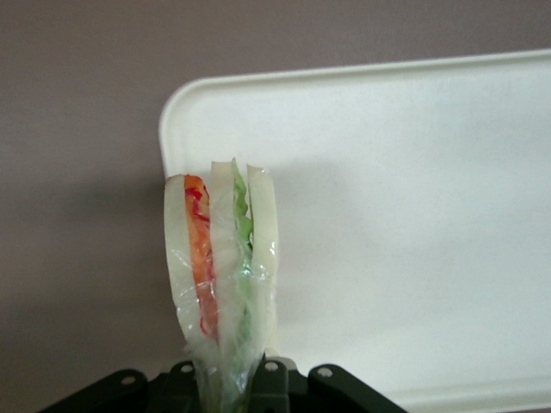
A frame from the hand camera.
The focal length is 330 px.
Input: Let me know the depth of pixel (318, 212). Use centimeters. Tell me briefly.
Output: From the lens, pixel (318, 212) is about 24.0cm away.
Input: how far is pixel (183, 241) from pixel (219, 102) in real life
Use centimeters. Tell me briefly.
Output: Taking depth into account, pixel (219, 102) and pixel (183, 241) are 12.2cm apart.
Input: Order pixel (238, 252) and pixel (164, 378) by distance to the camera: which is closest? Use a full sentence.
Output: Comparing pixel (238, 252) with pixel (164, 378), the nearer to the camera is pixel (164, 378).
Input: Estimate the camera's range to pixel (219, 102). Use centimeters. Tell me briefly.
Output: The estimated depth of pixel (219, 102) from the camera is 22.2cm.
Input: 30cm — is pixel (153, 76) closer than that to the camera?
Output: Yes.
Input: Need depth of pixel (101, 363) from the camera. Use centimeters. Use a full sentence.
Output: Seen from the camera, pixel (101, 363) lies at a depth of 25.7cm.
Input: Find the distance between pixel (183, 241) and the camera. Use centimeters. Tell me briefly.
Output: The picture puts pixel (183, 241) at a depth of 13.4cm.
